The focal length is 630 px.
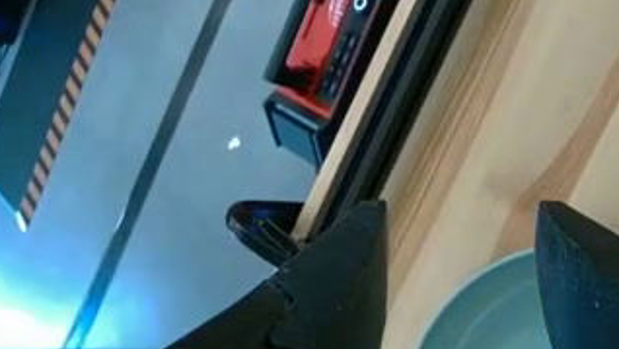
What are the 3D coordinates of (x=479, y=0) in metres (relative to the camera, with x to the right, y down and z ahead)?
(0.090, -0.092, 0.320)

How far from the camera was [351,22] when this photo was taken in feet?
3.198

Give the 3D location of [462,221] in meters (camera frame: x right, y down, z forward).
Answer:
(0.078, 0.024, 0.317)

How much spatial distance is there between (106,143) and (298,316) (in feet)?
7.314

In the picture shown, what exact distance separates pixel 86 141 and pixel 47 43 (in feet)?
1.701

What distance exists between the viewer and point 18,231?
8.283ft

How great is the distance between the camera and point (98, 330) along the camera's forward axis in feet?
6.947

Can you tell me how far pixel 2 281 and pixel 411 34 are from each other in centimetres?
256.6

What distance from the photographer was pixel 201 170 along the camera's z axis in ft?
6.058

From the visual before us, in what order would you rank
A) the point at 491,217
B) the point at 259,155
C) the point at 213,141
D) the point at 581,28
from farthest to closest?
the point at 213,141 → the point at 259,155 → the point at 491,217 → the point at 581,28

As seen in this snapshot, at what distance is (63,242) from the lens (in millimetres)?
2310

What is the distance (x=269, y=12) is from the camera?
1719mm

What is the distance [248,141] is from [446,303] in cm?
145.3

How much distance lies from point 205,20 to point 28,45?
1073 mm

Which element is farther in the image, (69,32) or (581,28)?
(69,32)

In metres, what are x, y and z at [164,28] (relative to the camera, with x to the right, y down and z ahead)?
(-0.446, -0.460, 2.036)

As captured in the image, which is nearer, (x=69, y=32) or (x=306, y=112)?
(x=306, y=112)

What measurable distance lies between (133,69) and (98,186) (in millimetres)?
399

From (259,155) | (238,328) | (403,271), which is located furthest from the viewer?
(259,155)

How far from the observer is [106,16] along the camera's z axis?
2.284m

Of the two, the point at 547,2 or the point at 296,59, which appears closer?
the point at 547,2

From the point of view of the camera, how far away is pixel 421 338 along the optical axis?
30.3 centimetres

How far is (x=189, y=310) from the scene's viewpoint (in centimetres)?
182.2
